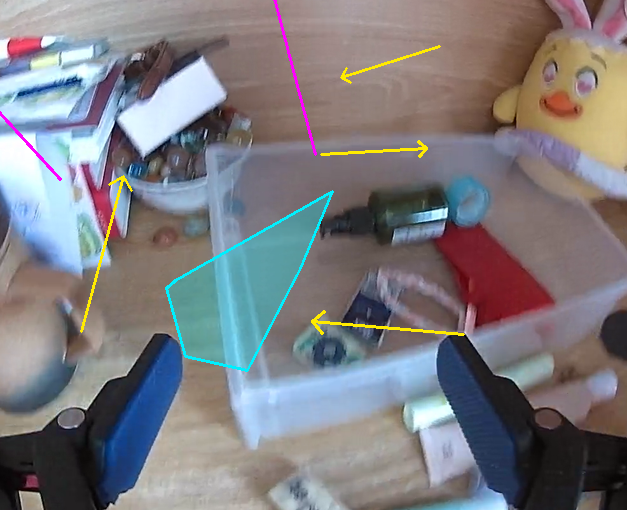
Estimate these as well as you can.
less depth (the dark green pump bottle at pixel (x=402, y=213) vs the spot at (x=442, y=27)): dark green pump bottle at pixel (x=402, y=213)
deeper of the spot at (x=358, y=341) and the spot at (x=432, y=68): spot at (x=432, y=68)
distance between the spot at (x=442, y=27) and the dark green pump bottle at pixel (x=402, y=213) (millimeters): 208
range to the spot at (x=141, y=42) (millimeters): 261
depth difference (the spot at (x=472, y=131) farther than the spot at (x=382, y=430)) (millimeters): 220
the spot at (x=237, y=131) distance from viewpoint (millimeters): 285
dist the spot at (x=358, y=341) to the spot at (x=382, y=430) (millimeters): 56
